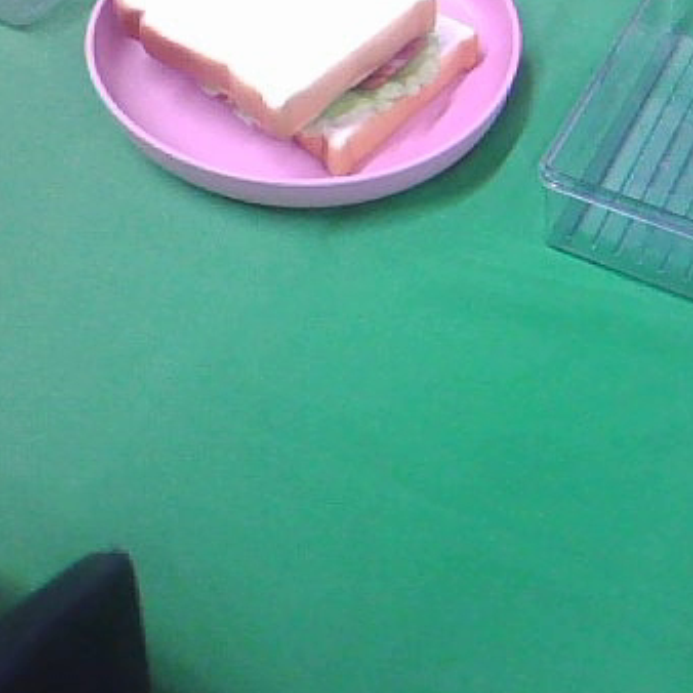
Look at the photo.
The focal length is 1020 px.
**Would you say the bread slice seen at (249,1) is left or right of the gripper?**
From what I can see, left.

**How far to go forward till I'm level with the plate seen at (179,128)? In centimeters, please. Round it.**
The plate seen at (179,128): 39 centimeters.

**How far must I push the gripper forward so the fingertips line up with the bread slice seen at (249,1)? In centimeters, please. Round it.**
Approx. 42 centimeters.

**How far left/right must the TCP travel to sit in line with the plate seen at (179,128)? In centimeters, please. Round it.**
Maybe 13 centimeters left.

